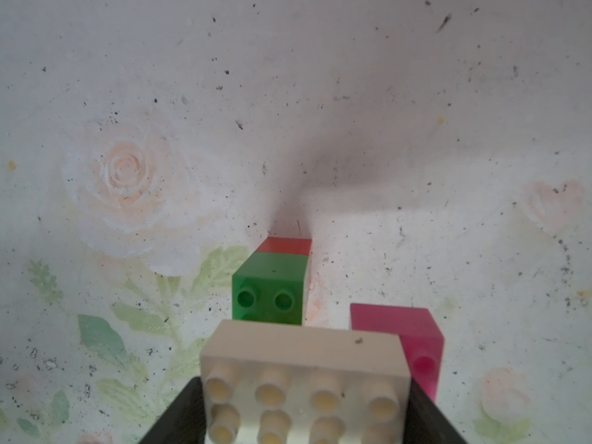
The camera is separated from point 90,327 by 22.5 cm.
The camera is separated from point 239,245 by 20.1 cm.
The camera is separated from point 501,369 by 19.5 cm.
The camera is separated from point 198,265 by 20.7 cm.
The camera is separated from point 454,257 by 18.6 cm.
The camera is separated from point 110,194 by 20.5 cm.
